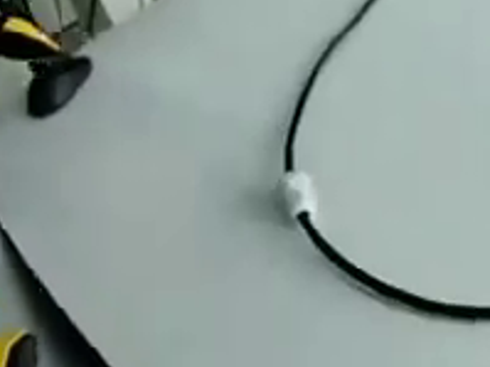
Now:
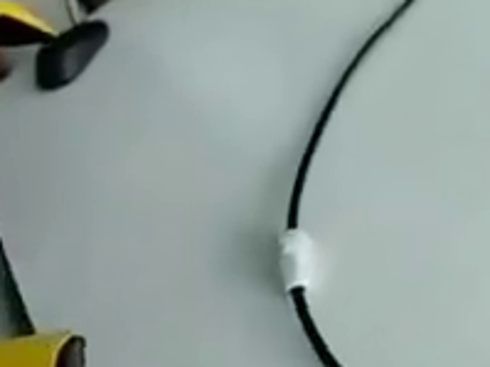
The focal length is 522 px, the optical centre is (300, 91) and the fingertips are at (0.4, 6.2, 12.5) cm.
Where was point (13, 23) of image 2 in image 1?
[27, 39]
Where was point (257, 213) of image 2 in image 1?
[254, 173]
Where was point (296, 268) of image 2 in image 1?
[300, 198]
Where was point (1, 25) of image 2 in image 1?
[16, 41]
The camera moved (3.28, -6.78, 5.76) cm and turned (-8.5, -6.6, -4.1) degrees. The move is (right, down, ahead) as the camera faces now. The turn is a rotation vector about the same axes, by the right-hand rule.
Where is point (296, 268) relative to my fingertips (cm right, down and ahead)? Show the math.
In image 1: (300, 198)
Lens distortion: small
With the camera's turn undone = (300, 198) rotated by (8.5, 6.6, 4.1) degrees = (355, 121)
Parallax in y = 121 − 268 = -147 px
Pixels from centre = 121 − 91 = 30 px
Depth = (focal length × move down − pixels from centre × move ahead) / parallax = (522 × (-6.78) − 30 × 5.76) / (-147) = (-3539.16 − 172.8) / (-147) = -3711.96 / (-147) = 25.3 cm
Right of the camera ≈ -0.2 cm
Down from the camera ≈ 8.9 cm
From the fingertips = (right, down, depth) − fingertips = (-0.2, 8.9, 25.3) − (0.4, 6.2, 12.5) = (-0.6, 2.7, 12.8) cm
Between the fingers? no
